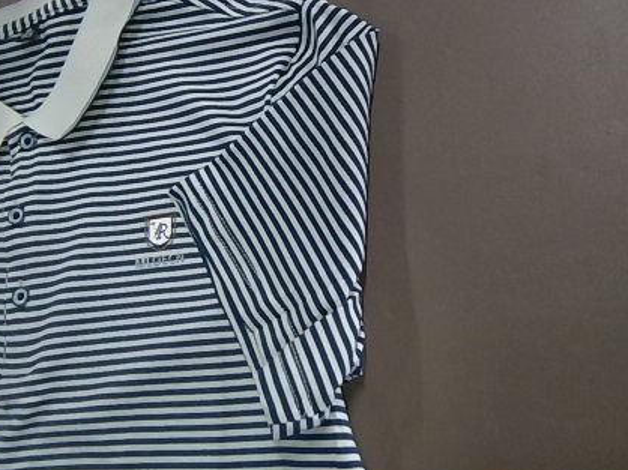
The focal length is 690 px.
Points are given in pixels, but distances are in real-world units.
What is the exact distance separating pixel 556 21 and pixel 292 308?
0.200 metres

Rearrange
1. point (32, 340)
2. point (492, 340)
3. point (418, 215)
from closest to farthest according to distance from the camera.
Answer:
point (492, 340), point (418, 215), point (32, 340)

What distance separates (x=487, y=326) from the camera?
32.8 centimetres

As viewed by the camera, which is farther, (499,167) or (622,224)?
(499,167)

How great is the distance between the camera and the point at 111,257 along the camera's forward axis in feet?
1.361

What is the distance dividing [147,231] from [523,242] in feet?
0.699

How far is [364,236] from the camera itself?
356 millimetres

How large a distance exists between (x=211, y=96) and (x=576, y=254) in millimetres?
225

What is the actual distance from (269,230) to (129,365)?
0.108 metres

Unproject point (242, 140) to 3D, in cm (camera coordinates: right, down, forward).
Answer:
(-4.0, -5.3, 39.5)

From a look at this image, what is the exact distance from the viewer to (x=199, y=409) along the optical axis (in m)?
0.371

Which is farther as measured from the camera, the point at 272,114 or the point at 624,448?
the point at 272,114

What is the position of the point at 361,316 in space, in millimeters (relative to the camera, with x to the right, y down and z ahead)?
(24, 40, 345)

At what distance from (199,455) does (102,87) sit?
9.12 inches

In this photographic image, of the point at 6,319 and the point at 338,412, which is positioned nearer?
the point at 338,412

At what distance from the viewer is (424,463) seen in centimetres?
32.6

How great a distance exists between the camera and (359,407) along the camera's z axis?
34.5 centimetres

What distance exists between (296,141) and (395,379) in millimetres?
137

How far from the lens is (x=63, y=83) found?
450mm

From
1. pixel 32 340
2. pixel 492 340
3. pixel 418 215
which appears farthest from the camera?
pixel 32 340

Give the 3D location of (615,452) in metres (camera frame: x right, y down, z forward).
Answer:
(0.131, 0.095, 0.296)

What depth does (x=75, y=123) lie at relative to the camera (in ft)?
1.424

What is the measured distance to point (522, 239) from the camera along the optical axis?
33.1 centimetres
